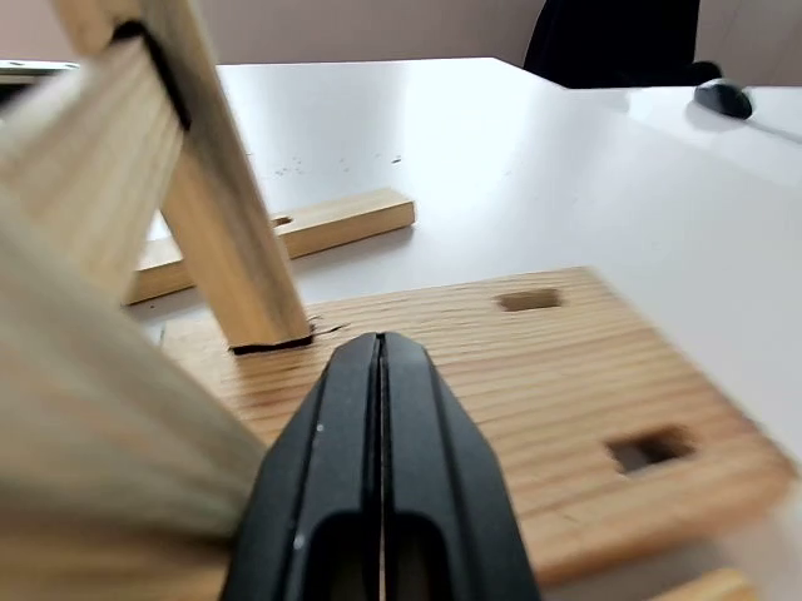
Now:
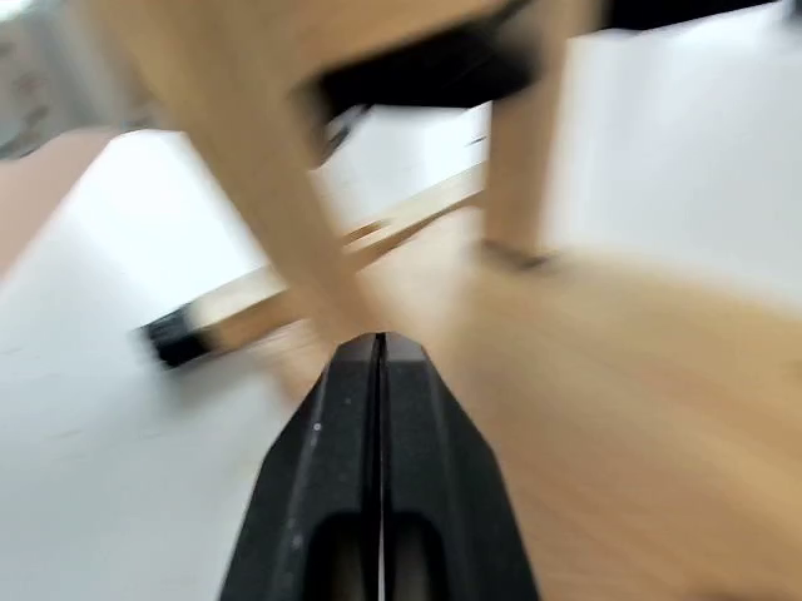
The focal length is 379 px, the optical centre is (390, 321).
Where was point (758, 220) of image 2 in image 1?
[622, 271]
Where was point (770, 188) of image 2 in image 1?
[646, 245]
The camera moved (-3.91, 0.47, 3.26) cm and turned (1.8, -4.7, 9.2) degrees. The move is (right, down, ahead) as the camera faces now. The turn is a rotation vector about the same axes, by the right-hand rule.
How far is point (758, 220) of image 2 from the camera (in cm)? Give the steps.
Match in image 1: (622, 271)
Lens distortion: small
Without the rotation = (622, 271) rotated by (-1.8, 4.7, -9.2) degrees = (655, 240)
Disparity in x = 655 - 758 = -103 px
Pixels from centre = 655 - 390 = 265 px
Depth = (focal length * move right - pixels from centre * move ahead) / disparity = (379 * (-3.91) - 265 * 3.26) / (-103) = (-1481.89 - 863.9) / (-103) = -2345.79 / (-103) = 22.8 cm
